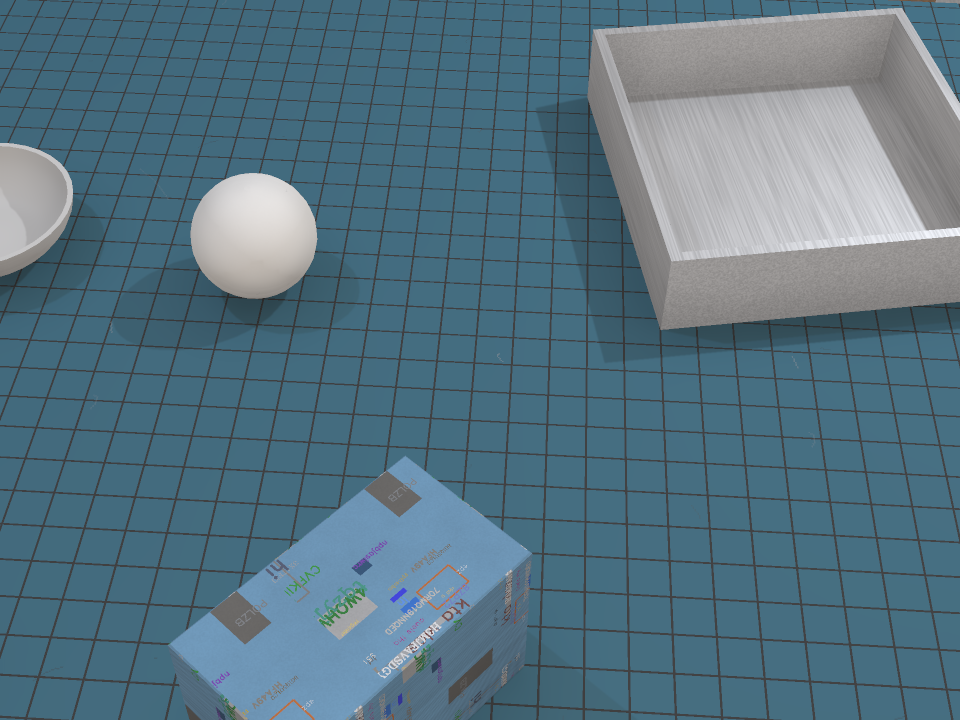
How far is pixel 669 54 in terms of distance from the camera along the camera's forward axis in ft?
2.811

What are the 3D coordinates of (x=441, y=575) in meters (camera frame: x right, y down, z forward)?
(-0.015, 0.083, 0.532)

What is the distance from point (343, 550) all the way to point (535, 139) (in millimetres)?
385

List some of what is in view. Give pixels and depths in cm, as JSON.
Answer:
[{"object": "bin", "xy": [782, 164], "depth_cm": 83.3}]

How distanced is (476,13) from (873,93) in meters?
0.268

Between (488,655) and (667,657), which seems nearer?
(488,655)

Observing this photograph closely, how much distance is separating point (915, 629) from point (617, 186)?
318mm

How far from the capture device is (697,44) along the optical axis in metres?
0.854

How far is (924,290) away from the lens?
2.457 ft

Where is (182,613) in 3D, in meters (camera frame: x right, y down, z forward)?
(-0.133, 0.114, 0.620)

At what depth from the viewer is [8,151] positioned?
79.4cm

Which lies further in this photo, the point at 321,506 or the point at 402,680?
the point at 321,506

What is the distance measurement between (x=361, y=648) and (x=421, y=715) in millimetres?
51

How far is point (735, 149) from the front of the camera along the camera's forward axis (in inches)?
33.14

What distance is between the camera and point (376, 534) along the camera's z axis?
1.787 ft

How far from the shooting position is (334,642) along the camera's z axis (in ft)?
1.679

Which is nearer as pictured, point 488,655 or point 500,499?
point 488,655

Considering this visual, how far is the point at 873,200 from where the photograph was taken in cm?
81.2
